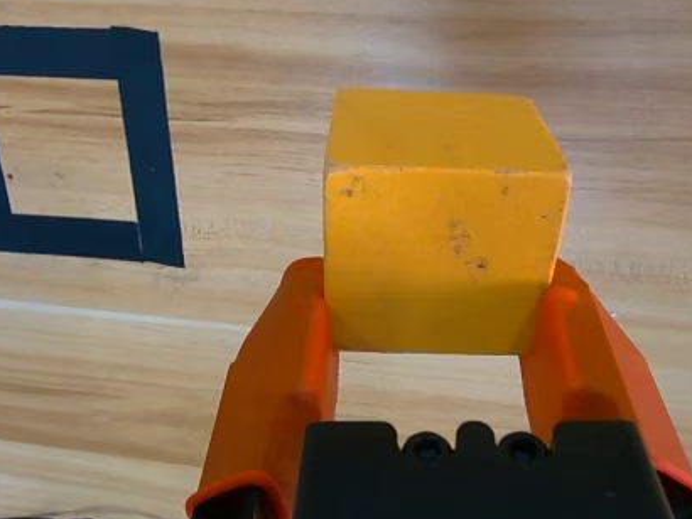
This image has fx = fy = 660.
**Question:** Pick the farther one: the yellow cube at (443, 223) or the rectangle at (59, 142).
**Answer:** the rectangle

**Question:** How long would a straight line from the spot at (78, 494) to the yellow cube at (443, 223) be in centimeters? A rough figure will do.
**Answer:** 35 cm

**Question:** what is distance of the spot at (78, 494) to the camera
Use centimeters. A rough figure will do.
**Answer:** 39 cm

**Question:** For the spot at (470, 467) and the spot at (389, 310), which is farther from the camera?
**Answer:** the spot at (389, 310)

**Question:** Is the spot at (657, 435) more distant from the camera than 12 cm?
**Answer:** nope

